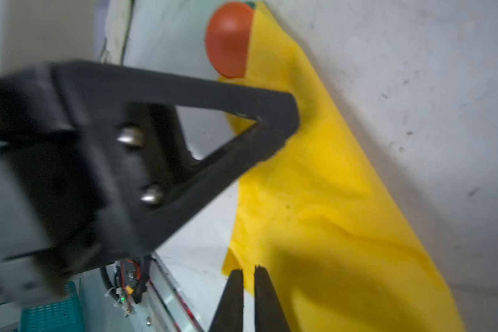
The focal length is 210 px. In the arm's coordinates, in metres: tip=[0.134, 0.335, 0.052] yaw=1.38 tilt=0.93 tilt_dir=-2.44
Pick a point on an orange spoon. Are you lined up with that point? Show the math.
Orange spoon: pixel (227, 38)
Going straight down, the gripper lands at: (284, 259)
Error right in the image ≈ -0.027 m
Error up in the image ≈ 0.123 m
Image right, in the arm's axes = (cos(yaw), sin(yaw)) = (cos(1.38), sin(1.38)) = (0.190, 0.982)
Image up, in the arm's axes = (-sin(yaw), cos(yaw)) = (-0.982, 0.190)
Move = error right × image right + error up × image up = -0.027 × (0.190, 0.982) + 0.123 × (-0.982, 0.190) = (-0.126, -0.003) m
Goal = tip + move = (0.134, 0.335) + (-0.126, -0.003) = (0.008, 0.332) m
Distance to move = √((-0.126)² + (-0.003)²) = 0.126 m
Lined up (within 0.02 m)? 0.126 ≥ 0.02, so no
